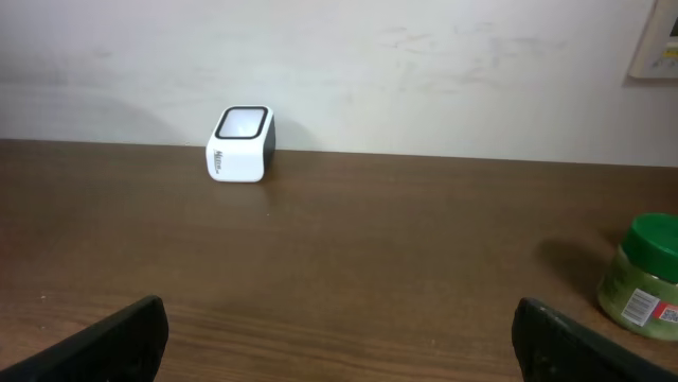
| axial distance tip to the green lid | 150 mm |
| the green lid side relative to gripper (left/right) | right |
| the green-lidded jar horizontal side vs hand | right |
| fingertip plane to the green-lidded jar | 144 mm |
